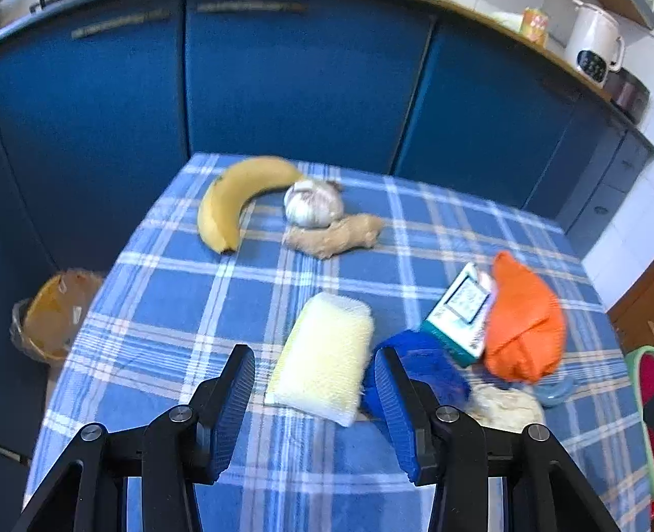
[request] From where this photo was taken, how far away is pixel (370,165)? Answer in a sentence.
[reply] From the viewpoint of this photo, pixel (370,165) is 57.5 cm away.
[request] Check whether the distance from the camera to pixel (450,255) is below 60 cm. Reply YES or NO.
[reply] YES
[request] Need depth of pixel (320,343) from the camera. Answer in a sentence.
[reply] Pixel (320,343) lies at roughly 19.3 cm from the camera.
